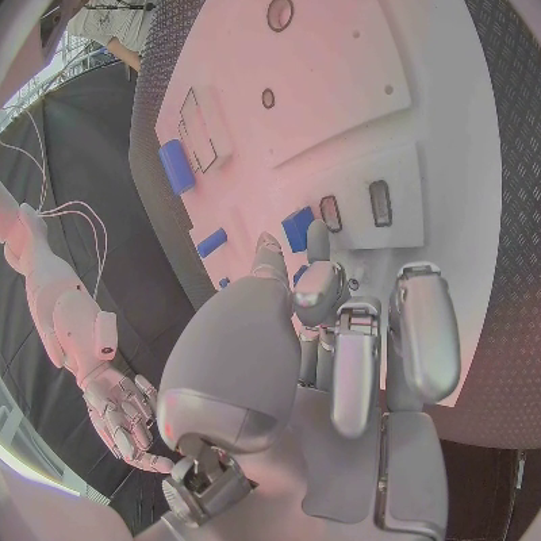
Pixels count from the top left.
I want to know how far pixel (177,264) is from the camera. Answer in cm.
50.8 cm
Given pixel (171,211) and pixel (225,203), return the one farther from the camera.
Pixel (171,211)
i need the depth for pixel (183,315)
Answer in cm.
111.6 cm
